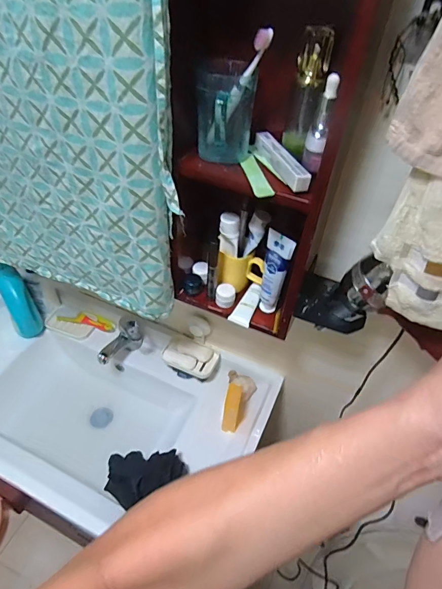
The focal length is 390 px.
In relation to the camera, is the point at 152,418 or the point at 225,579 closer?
the point at 225,579

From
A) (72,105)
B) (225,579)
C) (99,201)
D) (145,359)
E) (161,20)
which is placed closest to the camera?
(225,579)

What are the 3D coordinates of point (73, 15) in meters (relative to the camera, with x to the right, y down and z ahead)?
(-0.162, -0.307, 0.425)

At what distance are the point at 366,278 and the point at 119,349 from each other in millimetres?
647

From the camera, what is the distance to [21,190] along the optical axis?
67.2cm

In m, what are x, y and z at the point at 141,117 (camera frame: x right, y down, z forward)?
(-0.098, -0.218, 0.475)

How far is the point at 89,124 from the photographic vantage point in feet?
1.673

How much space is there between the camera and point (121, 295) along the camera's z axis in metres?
0.723

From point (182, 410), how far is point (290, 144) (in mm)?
744

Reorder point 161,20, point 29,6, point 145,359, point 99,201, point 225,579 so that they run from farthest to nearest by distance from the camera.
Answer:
point 145,359 → point 99,201 → point 29,6 → point 161,20 → point 225,579

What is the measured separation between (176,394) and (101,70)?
0.796 metres

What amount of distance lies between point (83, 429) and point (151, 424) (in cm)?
17.5

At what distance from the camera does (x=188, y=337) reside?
38.87 inches

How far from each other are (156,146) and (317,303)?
1.167 feet

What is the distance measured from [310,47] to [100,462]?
3.259 feet

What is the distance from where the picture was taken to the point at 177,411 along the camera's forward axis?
103.5cm

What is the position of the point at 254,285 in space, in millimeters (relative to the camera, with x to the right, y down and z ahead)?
(63, -18, 737)

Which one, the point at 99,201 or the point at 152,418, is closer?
the point at 99,201

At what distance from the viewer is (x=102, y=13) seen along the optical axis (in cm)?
41.0

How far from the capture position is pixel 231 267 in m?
0.699

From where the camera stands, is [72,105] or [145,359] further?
[145,359]

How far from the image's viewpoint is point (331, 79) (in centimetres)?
44.7

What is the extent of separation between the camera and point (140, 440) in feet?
3.335
